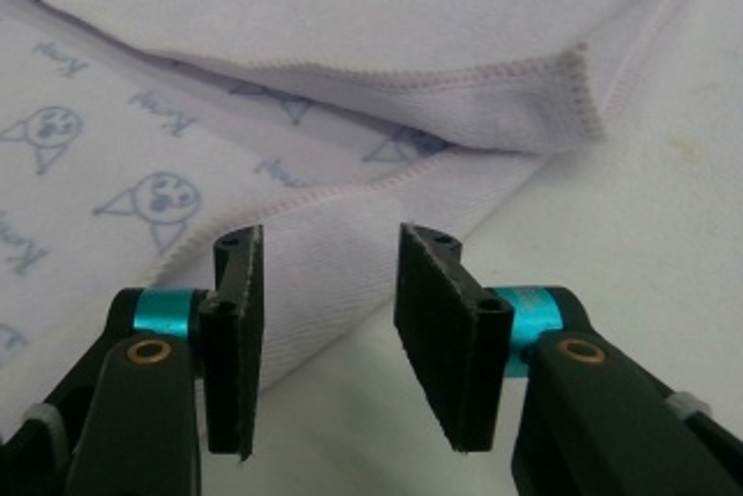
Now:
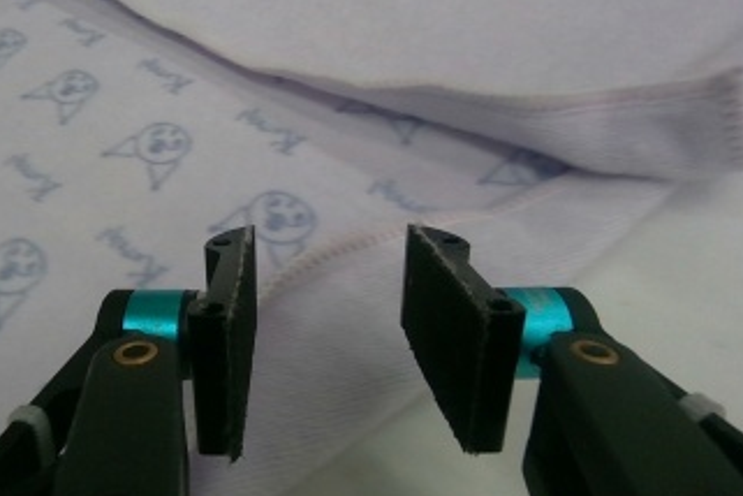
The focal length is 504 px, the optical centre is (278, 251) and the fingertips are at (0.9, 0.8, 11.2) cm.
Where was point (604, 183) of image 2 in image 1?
[480, 159]
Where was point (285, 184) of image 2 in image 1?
[173, 165]
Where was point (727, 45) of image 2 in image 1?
[597, 27]
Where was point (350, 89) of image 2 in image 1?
[239, 70]
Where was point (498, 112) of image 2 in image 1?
[374, 89]
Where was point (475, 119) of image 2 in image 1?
[354, 97]
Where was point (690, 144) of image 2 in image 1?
[546, 118]
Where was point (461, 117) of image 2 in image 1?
[342, 95]
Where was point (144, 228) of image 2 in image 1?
[27, 212]
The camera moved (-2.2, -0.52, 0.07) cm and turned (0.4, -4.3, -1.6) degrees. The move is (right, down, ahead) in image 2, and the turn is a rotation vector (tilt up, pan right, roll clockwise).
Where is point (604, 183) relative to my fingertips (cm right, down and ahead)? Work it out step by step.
Same point in image 1: (480, 159)
Lens distortion: small
Without the rotation = (480, 159) rotated by (-0.4, 4.3, 1.6) degrees = (528, 166)
Disparity in x = 528 − 604 = -76 px
Pixels from centre = 528 − 278 = 250 px
Depth = (focal length × move right − pixels from centre × move ahead) ÷ disparity = (504 × (-2.2) − 250 × 0.07) ÷ (-76) = (-1108.8 − 17.5) ÷ (-76) = -1126.3 ÷ (-76) = 14.8 cm
Right of the camera ≈ 9.7 cm
Down from the camera ≈ -2.0 cm
From the fingertips = (right, down, depth) − fingertips = (9.7, -2.0, 14.8) − (0.9, 0.8, 11.2) = (8.8, -2.8, 3.6) cm
Between the fingers? no
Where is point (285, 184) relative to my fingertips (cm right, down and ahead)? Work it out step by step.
Same point in image 1: (173, 165)
Lens distortion: small
Without the rotation = (173, 165) rotated by (-0.4, 4.3, 1.6) degrees = (214, 167)
Disparity in x = 214 − 285 = -71 px
Pixels from centre = 214 − 278 = -64 px
Depth = (focal length × move right − pixels from centre × move ahead) ÷ disparity = (504 × (-2.2) − (-64) × 0.07) ÷ (-71) = (-1108.8 − (-4.48)) ÷ (-71) = -1104.32 ÷ (-71) = 15.6 cm
Right of the camera = (x − centre x) × depth ÷ focal length = (285 − 278) × 15.6 ÷ 504 = 0.2 cm
Down from the camera = (y − centre y) × depth ÷ focal length = (184 − 251) × 15.6 ÷ 504 = -2.1 cm
From the fingertips = (right, down, depth) − fingertips = (0.2, -2.1, 15.6) − (0.9, 0.8, 11.2) = (-0.7, -2.9, 4.4) cm
Between the fingers? no
